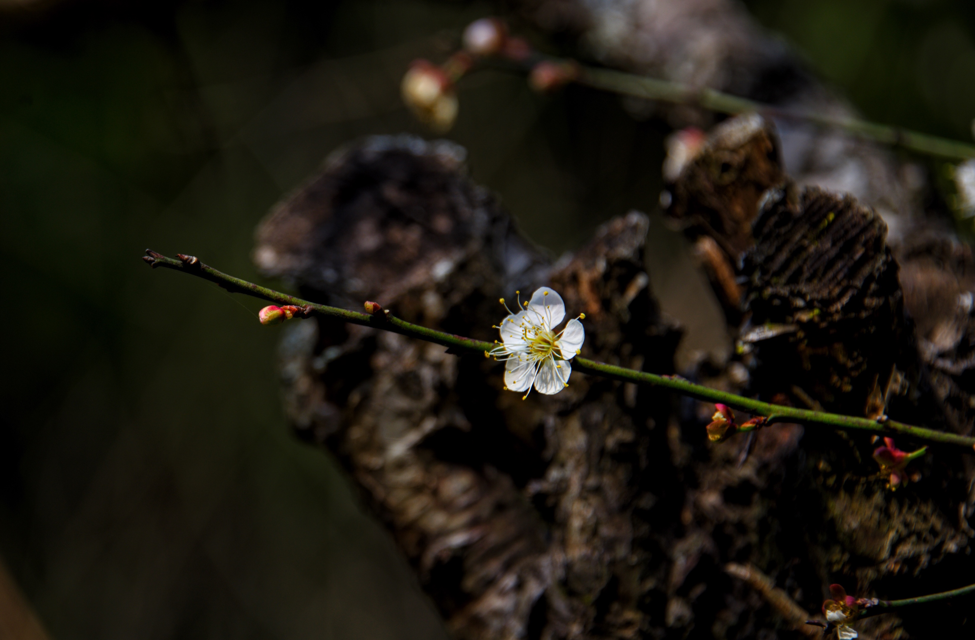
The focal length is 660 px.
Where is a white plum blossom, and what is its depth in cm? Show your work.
Pixel: (538, 344)
Endpoints: (523, 399), (550, 289)
Span in pixels = √((550 - 523)² + (399 - 289)²) = 113 px
True span ≈ 2.4 cm
Distance = focal length × true span / span in pixels = 660 × 2.4 / 113 = 14.0 cm
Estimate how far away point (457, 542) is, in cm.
18.4
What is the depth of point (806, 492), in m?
0.155
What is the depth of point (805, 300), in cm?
14.2
